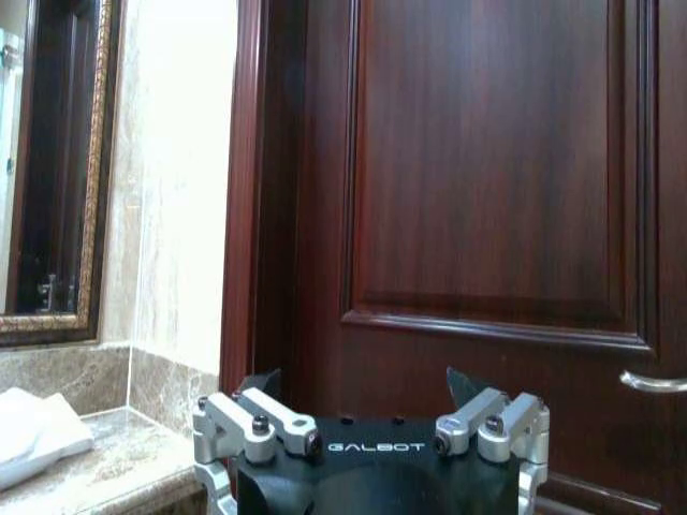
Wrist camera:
Taking depth into account, the dark door seen at (483, 161) and the surface at (592, 353) are 23.5 cm apart.
The z-distance from the camera to the surface at (277, 211) is 68.3 cm.
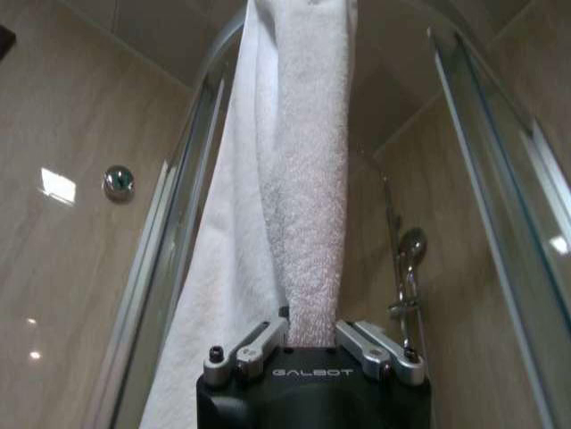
Taking depth into account, the surface at (492, 197) and the surface at (404, 244) are 64.6 cm apart.
The z-distance from the camera to the surface at (507, 99) is 78.5 cm.
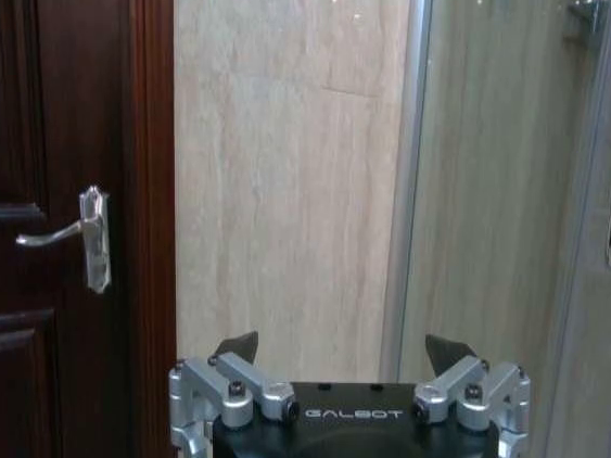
Taking depth into account, the surface at (261, 123) and the door handle seen at (86, 239) are 34.6 cm apart.
The z-distance from the camera to the surface at (78, 55) is 61.3 cm.
